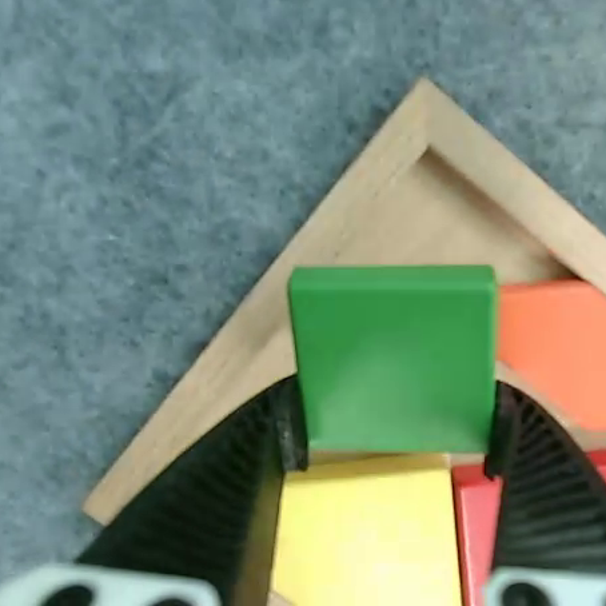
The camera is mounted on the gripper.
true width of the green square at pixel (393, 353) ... 3.6 centimetres
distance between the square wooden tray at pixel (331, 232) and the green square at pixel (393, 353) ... 3.2 centimetres
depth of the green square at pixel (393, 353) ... 10.6 centimetres
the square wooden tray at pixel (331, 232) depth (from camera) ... 12.5 centimetres
